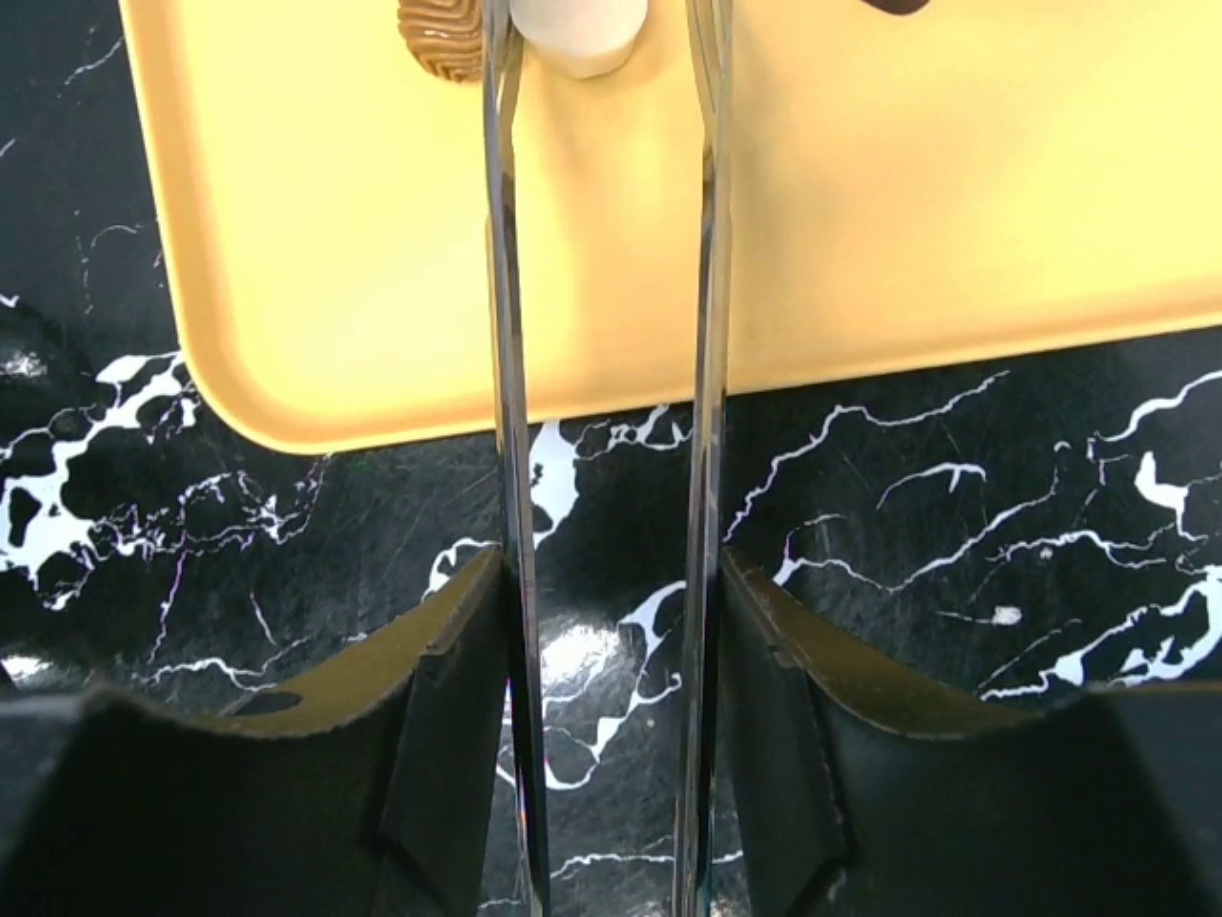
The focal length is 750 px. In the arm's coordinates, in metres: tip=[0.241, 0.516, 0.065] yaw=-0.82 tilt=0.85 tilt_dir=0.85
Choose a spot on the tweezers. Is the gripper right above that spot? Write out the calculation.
Tweezers: at (715, 39)
Going straight down, the gripper lands at: (632, 535)
Offset right in the picture ≈ 0.022 m
Offset up in the picture ≈ 0.123 m
Picture right, in the arm's axes = (cos(yaw), sin(yaw)) = (cos(-0.82), sin(-0.82)) = (0.682, -0.731)
Picture up, in the arm's axes = (-sin(yaw), cos(yaw)) = (0.731, 0.682)
Move = offset right * picture right + offset up * picture up = 0.022 * (0.682, -0.731) + 0.123 * (0.731, 0.682) = (0.105, 0.068) m
New position = tip + move = (0.241, 0.516) + (0.105, 0.068) = (0.346, 0.584) m
Length of the move = sqrt(0.105^2 + 0.068^2) = 0.125 m
Lined up (within 0.02 m)? 0.125 >= 0.02, so no
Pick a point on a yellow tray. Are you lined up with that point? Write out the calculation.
Yellow tray: at (974, 180)
Going straight down, the gripper lands at: (632, 535)
Offset right in the picture ≈ 0.084 m
Offset up in the picture ≈ 0.087 m
Picture right, in the arm's axes = (cos(yaw), sin(yaw)) = (cos(-0.82), sin(-0.82)) = (0.682, -0.731)
Picture up, in the arm's axes = (-sin(yaw), cos(yaw)) = (0.731, 0.682)
Move = offset right * picture right + offset up * picture up = 0.084 * (0.682, -0.731) + 0.087 * (0.731, 0.682) = (0.121, -0.002) m
New position = tip + move = (0.241, 0.516) + (0.121, -0.002) = (0.362, 0.514) m
Length of the move = sqrt(0.121^2 + (-0.002)^2) = 0.121 m
Lined up (within 0.02 m)? 0.121 >= 0.02, so no
